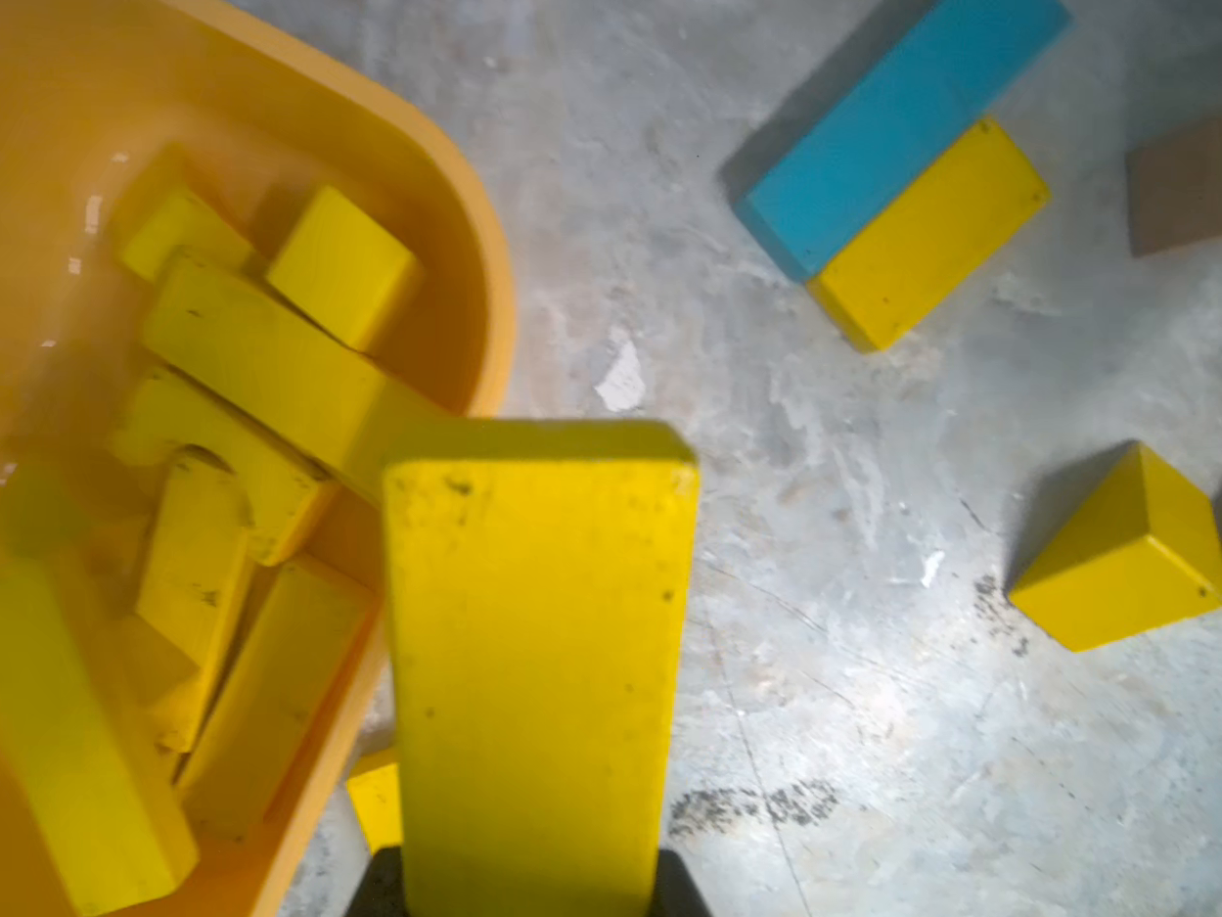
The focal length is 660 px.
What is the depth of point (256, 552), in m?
0.194
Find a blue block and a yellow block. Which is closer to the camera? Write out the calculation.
Blue block: pixel (917, 102), depth ≈ 18.2 cm
Yellow block: pixel (539, 518), depth ≈ 5.8 cm
Comparison: 5.8 < 18.2
Closer: yellow block
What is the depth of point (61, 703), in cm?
17.0
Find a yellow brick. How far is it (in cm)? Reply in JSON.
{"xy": [1132, 571], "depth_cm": 18.2}
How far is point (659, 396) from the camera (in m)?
0.210
